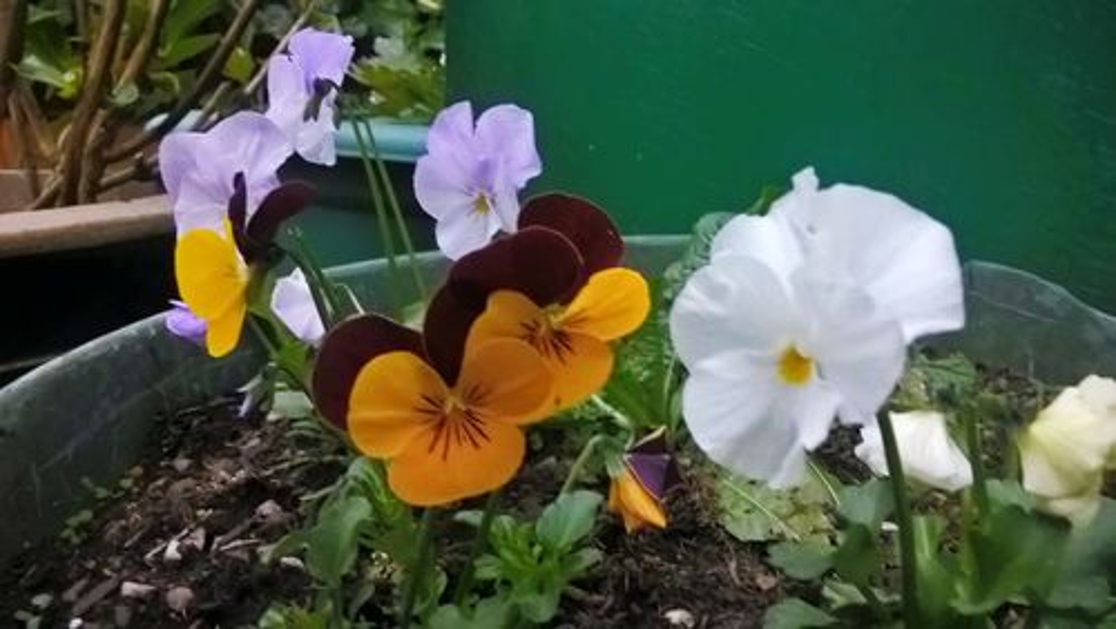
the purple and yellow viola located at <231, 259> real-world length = 0.04m
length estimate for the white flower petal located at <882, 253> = 0.03m
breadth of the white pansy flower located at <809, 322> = 0.05m
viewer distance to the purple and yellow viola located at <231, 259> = 0.48m
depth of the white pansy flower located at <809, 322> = 0.41m
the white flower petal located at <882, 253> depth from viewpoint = 0.41m
